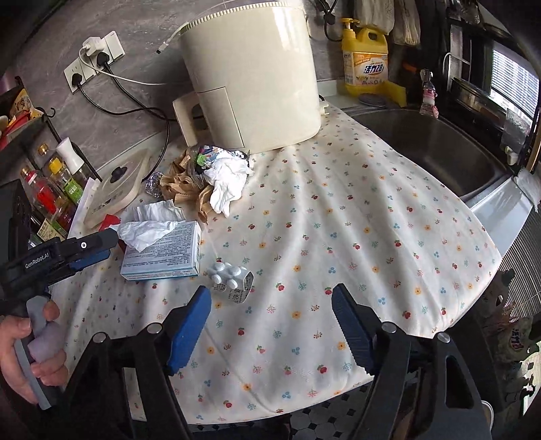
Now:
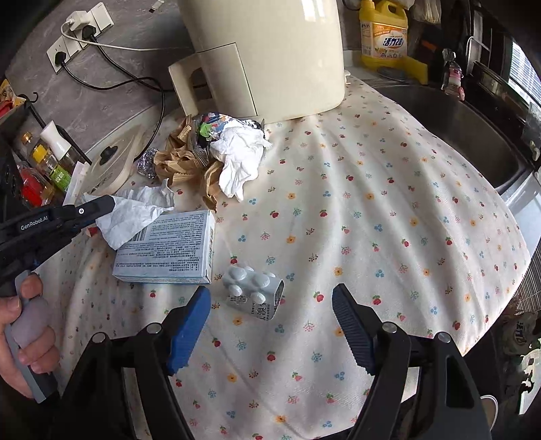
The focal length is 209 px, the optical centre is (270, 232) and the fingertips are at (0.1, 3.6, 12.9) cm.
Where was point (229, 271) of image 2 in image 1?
[213, 265]
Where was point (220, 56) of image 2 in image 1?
[213, 97]
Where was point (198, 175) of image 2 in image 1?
[195, 195]
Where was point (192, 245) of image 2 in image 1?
[184, 246]
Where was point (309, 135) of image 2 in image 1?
[285, 163]
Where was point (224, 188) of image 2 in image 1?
[214, 206]
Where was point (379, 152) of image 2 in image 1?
[343, 175]
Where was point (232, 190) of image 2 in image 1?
[220, 207]
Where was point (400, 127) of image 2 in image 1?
[365, 151]
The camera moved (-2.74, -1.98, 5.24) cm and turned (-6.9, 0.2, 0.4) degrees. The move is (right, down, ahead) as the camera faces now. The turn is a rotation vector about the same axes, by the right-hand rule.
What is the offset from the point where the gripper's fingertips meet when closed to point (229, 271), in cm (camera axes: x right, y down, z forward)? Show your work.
Same point in image 1: (213, 265)
Lens distortion: small
With the camera's turn undone = (213, 265) rotated by (6.9, -0.2, -0.4) degrees = (213, 240)
Shift in y = 240 - 271 = -31 px
Pixels from centre = 240 - 232 = 8 px
Depth = (focal length * move down - pixels from centre * move ahead) / shift = (209 * (-1.98) - 8 * 5.24) / (-31) = (-413.82 - 41.92) / (-31) = -455.74 / (-31) = 14.7 cm
Right of the camera ~ -2.9 cm
Down from the camera ~ 2.9 cm
Offset = (right, down, depth) - fingertips = (-2.9, 2.9, 14.7) - (0.1, 3.6, 12.9) = (-3.0, -0.7, 1.8) cm
Between the fingers? no
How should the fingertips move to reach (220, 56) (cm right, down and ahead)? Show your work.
Same point in image 1: (213, 97)
Lens distortion: large, but it has little effect on this depth
With the camera's turn undone = (213, 97) rotated by (6.9, -0.2, -0.4) degrees = (206, 58)
Shift in x = 206 - 220 = -14 px
Pixels from centre = 206 - 270 = -64 px
Depth = (focal length * move right - pixels from centre * move ahead) / shift = (209 * (-2.74) - (-64) * 5.24) / (-14) = (-572.66 - (-335.36)) / (-14) = -237.3 / (-14) = 16.9 cm
Right of the camera ~ -5.8 cm
Down from the camera ~ -20.1 cm
Offset = (right, down, depth) - fingertips = (-5.8, -20.1, 16.9) - (0.1, 3.6, 12.9) = (-5.9, -23.7, 4.0) cm
Between the fingers? no
